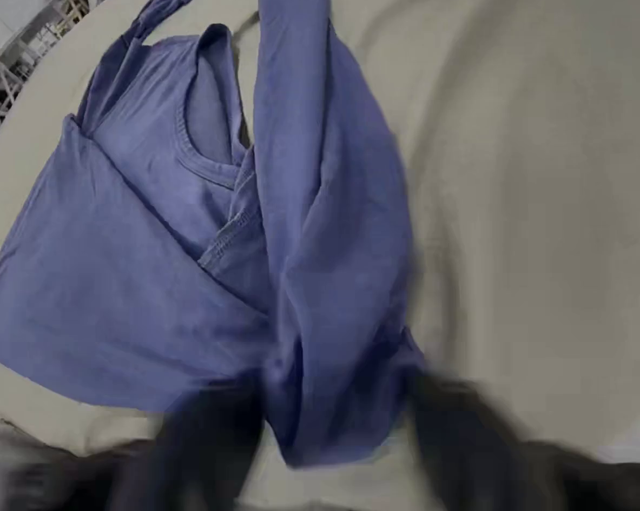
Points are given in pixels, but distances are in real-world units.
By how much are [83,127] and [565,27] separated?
0.510 m

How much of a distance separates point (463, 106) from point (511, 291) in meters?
0.104

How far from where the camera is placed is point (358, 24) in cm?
18.5

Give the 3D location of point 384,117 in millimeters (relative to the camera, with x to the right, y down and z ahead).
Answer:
(37, -81, 165)

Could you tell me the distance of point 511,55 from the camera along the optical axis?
0.472 feet

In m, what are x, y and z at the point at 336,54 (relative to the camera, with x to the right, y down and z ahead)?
(0.010, -0.139, 0.183)

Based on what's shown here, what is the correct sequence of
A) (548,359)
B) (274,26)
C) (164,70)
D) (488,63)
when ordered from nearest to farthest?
(548,359)
(488,63)
(274,26)
(164,70)

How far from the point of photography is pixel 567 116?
0.127 metres

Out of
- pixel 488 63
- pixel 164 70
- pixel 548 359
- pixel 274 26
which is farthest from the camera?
pixel 164 70

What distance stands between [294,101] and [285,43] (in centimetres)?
6.8

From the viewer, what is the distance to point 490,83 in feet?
0.473

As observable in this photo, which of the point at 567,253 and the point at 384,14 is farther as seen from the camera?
the point at 384,14

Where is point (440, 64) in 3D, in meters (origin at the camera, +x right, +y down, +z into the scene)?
(0.073, -0.118, 0.155)

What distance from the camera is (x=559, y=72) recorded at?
5.19 inches

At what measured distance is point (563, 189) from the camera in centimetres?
12.2

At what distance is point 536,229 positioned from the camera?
0.405 feet

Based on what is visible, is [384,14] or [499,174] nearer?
[499,174]

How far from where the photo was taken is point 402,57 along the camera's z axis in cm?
16.5

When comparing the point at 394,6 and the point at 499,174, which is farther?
the point at 394,6

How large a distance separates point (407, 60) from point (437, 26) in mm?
45

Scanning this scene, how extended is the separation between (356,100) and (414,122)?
0.040m

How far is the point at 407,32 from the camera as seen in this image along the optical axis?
0.169m

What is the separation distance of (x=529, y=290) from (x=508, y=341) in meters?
0.026
